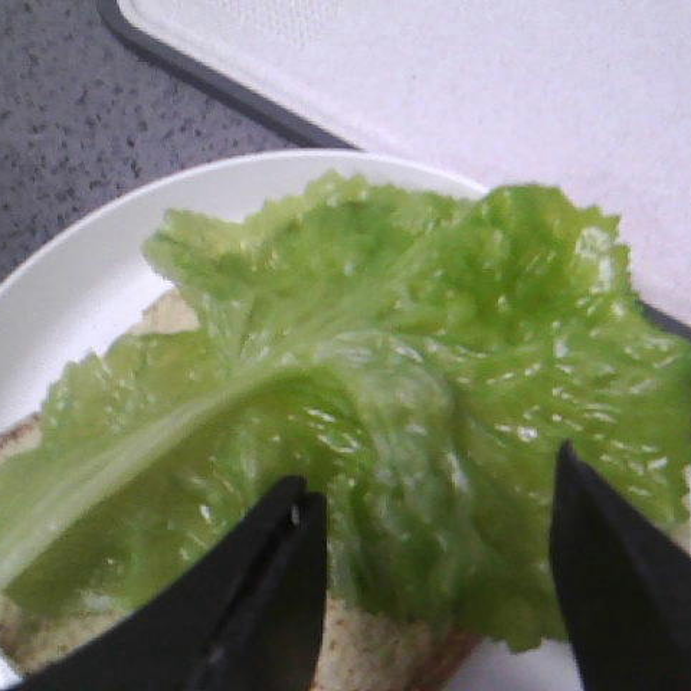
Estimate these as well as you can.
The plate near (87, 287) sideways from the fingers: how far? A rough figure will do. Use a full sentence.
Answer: The off-center distance of the plate near (87, 287) from the gripper centerline is 10 cm left.
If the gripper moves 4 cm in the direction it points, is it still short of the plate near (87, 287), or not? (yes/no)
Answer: Yes.
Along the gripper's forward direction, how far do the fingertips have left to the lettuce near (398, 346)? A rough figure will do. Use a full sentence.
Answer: The forward distance from the fingertips along the tool axis to the lettuce near (398, 346) is 4 cm.
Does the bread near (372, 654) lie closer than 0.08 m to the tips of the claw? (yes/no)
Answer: Yes.
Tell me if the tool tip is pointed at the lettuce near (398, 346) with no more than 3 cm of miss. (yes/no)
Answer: Yes.
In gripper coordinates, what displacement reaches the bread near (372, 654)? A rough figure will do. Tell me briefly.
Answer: Go 1 cm left, 4 cm down and 1 cm forward.
